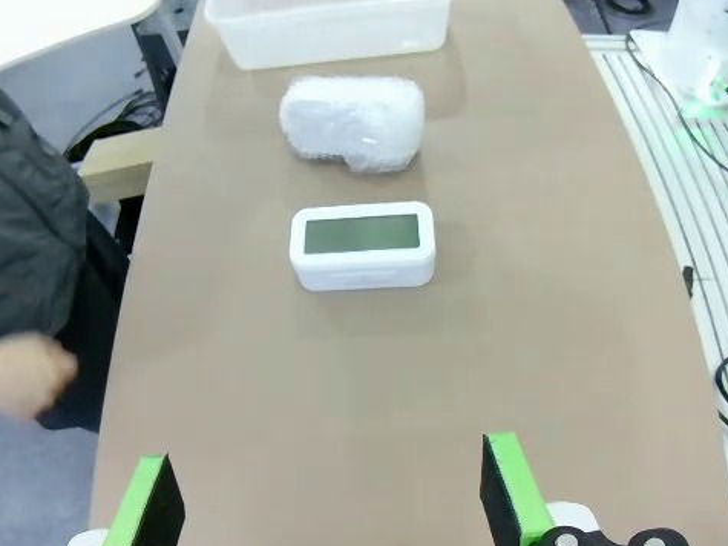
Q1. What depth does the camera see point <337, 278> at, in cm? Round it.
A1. 53

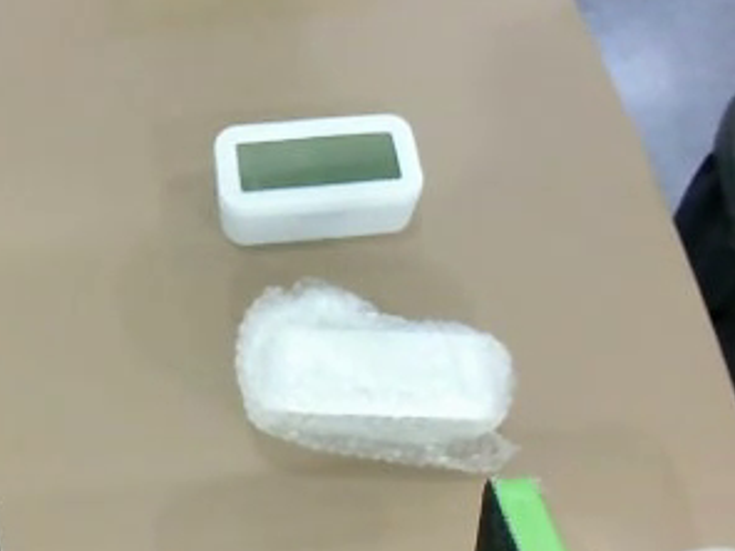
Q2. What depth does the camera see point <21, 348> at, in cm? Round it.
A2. 56

